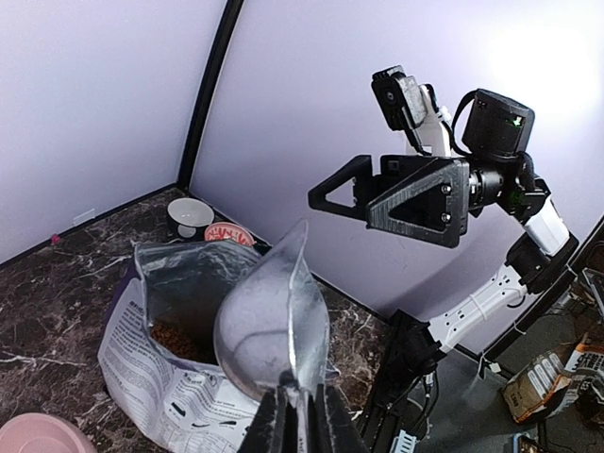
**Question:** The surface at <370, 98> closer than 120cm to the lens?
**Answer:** Yes.

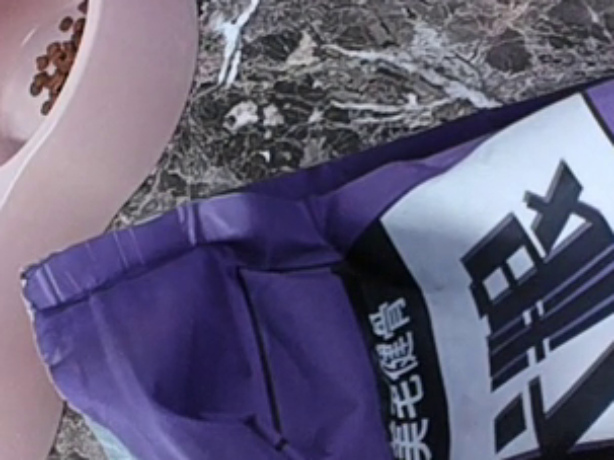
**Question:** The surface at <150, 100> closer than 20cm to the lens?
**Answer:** No.

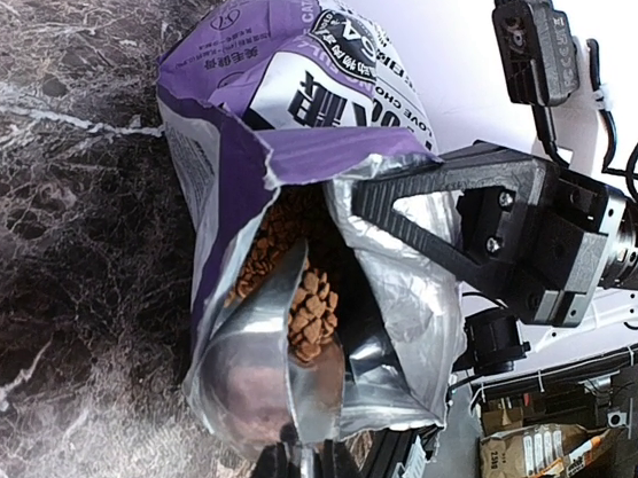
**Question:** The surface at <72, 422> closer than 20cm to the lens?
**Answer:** Yes.

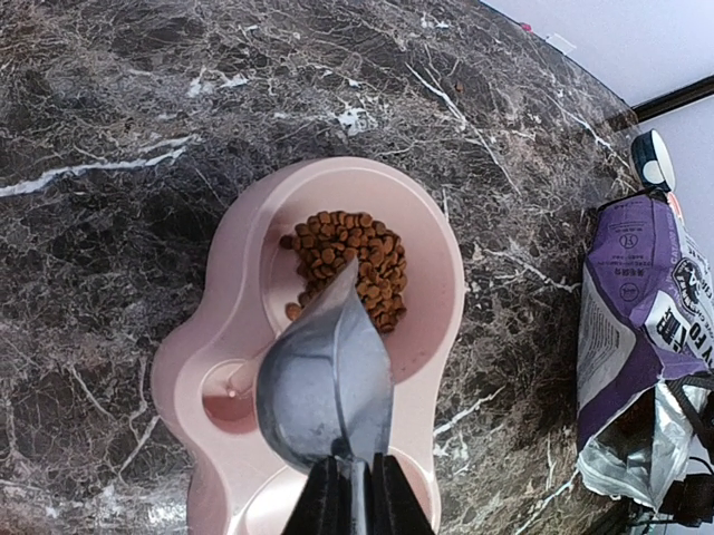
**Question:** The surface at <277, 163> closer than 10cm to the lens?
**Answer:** No.

